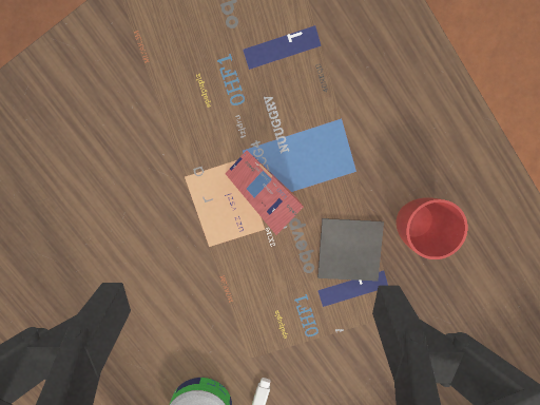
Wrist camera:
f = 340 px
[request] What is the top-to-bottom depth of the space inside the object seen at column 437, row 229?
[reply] 57 mm
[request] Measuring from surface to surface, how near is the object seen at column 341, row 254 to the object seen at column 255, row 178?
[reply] 45 mm
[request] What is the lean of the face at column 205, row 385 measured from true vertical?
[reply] 0°
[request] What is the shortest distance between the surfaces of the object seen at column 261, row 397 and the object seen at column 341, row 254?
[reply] 160 mm
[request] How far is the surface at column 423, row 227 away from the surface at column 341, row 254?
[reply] 113 mm
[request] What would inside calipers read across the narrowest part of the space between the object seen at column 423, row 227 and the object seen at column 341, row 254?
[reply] 15 mm
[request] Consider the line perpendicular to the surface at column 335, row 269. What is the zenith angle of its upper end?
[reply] 0°
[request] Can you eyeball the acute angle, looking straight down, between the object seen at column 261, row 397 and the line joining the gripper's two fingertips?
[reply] 74°
